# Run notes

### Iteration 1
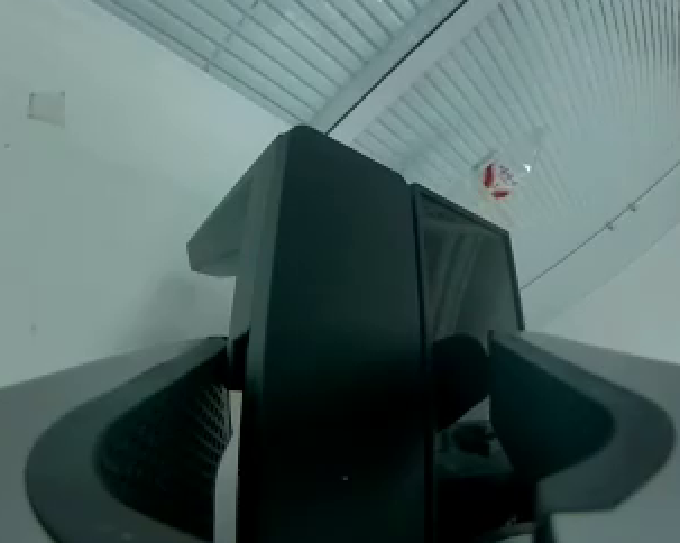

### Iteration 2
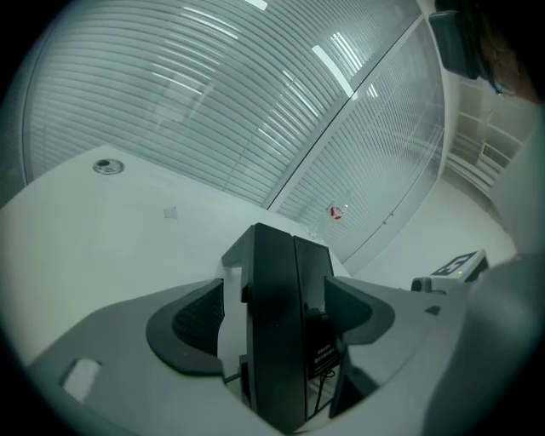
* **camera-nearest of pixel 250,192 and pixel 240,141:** Pixel 240,141.
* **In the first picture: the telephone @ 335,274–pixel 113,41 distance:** 27.9 cm.
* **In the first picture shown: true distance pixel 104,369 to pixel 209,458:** 4.7 cm.
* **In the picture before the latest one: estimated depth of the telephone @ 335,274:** 10.5 cm.
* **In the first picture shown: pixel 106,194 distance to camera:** 17.1 cm.
